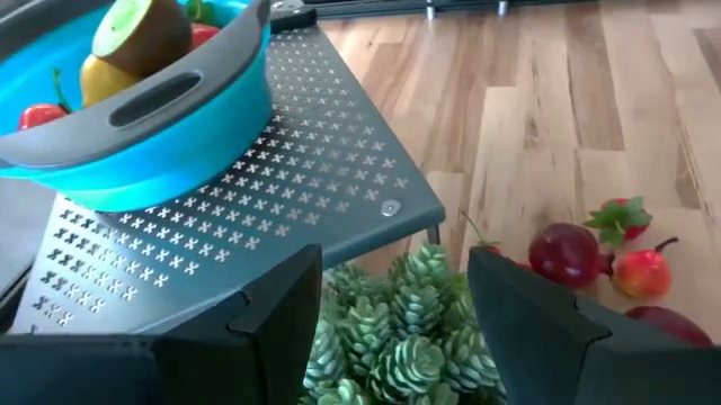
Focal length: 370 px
[INFO] camera depth of the perforated metal rack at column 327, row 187: 20.0 cm
[INFO] the perforated metal rack horizontal offset from tool tip: 3.0 cm to the left
